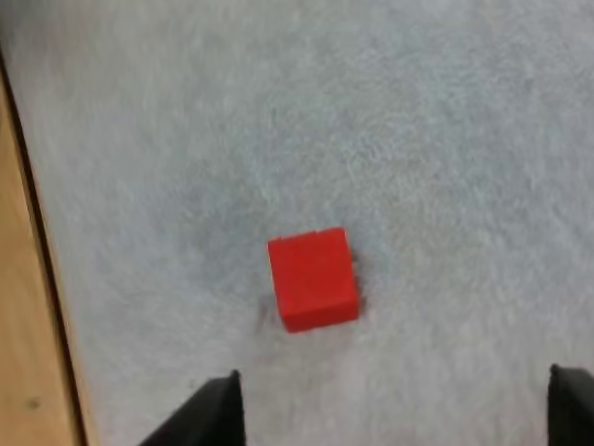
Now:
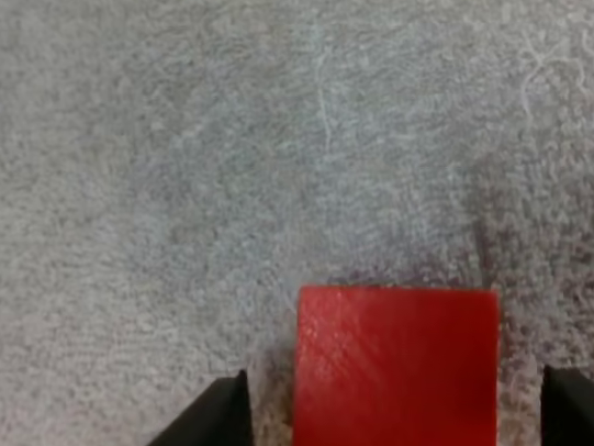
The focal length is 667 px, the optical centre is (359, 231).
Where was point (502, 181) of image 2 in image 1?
[349, 204]
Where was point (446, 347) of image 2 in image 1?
[328, 250]
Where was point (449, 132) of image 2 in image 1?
[322, 189]
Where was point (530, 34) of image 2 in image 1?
[347, 144]
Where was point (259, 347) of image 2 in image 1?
[255, 298]
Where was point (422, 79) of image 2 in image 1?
[305, 171]
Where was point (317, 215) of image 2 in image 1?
[271, 236]
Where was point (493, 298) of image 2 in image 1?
[342, 229]
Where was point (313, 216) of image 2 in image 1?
[269, 237]
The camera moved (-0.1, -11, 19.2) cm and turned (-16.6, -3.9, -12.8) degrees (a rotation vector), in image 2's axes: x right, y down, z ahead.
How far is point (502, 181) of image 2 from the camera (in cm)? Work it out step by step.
Match in image 1: (349, 204)
Lens distortion: small
Corrected for the turn = (349, 204) rotated by (16.6, 3.9, 12.8) degrees = (424, 7)
Shift in y = 7 - 181 = -174 px
Pixels from centre = 7 - 231 = -224 px
Depth = (focal length · move down - pixels from centre · move ahead) / shift = (667 · (-11) - (-224) · 19.2) / (-174) = (-7337 - (-4300.8)) / (-174) = -3036.2 / (-174) = 17.4 cm
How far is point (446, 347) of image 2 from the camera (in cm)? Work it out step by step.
Match in image 1: (328, 250)
Lens distortion: small
Corrected for the turn = (328, 250) rotated by (16.6, 3.9, 12.8) degrees = (392, 52)
Shift in y = 52 - 347 = -295 px
Pixels from centre = 52 - 231 = -179 px
Depth = (focal length · move down - pixels from centre · move ahead) / shift = (667 · (-11) - (-179) · 19.2) / (-295) = (-7337 - (-3436.8)) / (-295) = -3900.2 / (-295) = 13.2 cm
